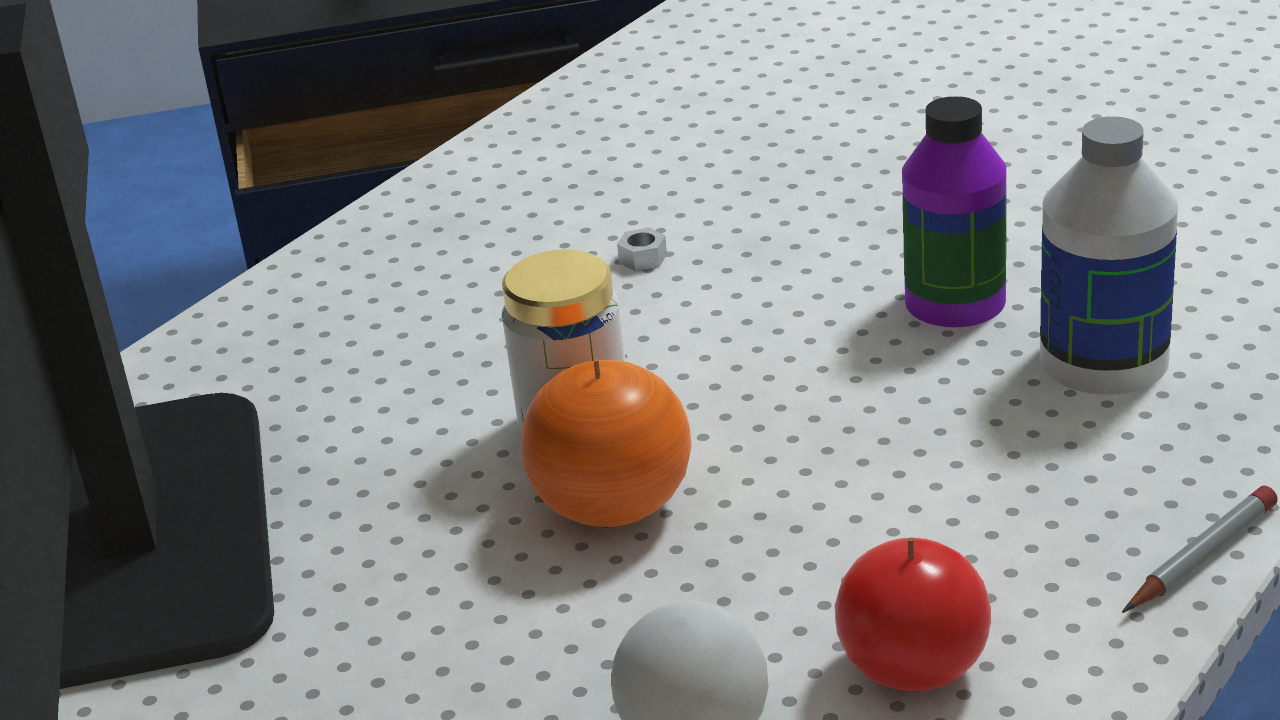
Which is closest to the camera between the bottle at (954, 219) and the marker at (1204, 546)?
marker
For this image, determine the depth of pixel (1157, 207). (in m) Leave out the unit.
1.045
The nut at (642, 249) — depth in m? Leave out the unit.
1.235
How far away from the viewer does pixel (531, 449) sit in m? Leave out the unit.
1.005
Could you work out the distance between the nut at (642, 249) and the bottle at (954, 219) in m? Leave out the unit.
0.203
Is pixel (758, 706) out past 1 m from the camera? (yes/no)
no
Need to know if pixel (357, 29) is further from the camera than pixel (877, 628). (yes/no)
yes
Estimate the distance from the camera to pixel (124, 394). (in m) Leave out the unit.
1.023
